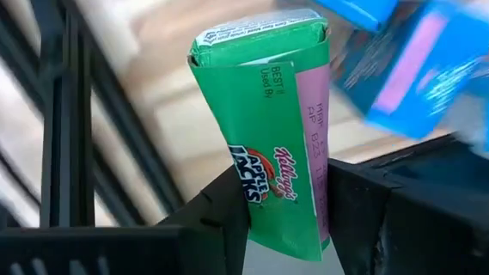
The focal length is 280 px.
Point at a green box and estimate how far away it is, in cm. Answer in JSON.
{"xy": [267, 129], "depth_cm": 7.9}
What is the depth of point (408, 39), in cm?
14.4
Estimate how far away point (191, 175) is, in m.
0.313
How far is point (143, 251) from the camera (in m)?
0.036
